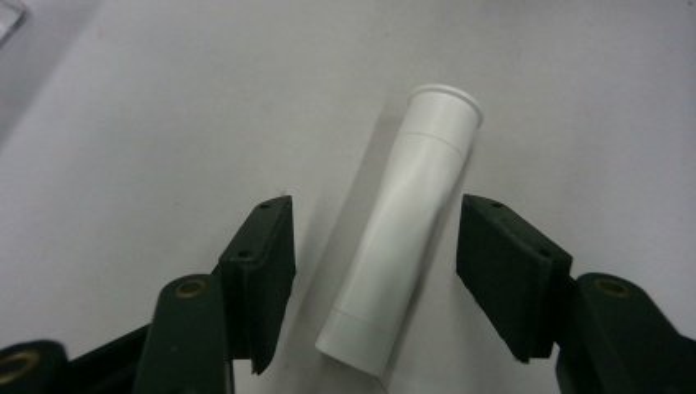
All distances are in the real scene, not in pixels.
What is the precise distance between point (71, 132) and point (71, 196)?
1.02 inches

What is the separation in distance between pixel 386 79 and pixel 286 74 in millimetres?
41

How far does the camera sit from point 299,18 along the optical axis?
152 millimetres

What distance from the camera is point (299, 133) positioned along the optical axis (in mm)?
136

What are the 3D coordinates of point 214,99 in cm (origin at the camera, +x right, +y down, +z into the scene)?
(-5.2, -3.8, 13.9)

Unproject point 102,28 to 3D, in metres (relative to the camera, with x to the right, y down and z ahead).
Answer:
(-0.102, -0.070, 0.147)

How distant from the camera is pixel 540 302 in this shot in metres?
0.068

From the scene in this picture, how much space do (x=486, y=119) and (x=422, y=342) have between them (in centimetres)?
8.8

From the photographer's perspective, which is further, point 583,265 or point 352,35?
point 352,35

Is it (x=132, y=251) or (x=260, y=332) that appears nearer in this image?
(x=260, y=332)

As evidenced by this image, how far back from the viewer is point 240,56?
14.6 cm

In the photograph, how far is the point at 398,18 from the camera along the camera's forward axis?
6.09 inches

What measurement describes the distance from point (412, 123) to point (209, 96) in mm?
81

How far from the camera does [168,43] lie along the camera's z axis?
146 millimetres

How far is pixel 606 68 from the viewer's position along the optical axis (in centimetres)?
15.1

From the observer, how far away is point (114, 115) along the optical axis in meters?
0.135

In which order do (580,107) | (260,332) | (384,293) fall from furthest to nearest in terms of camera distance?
(580,107)
(384,293)
(260,332)

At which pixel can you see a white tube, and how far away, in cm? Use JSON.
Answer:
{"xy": [402, 238], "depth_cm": 10.4}
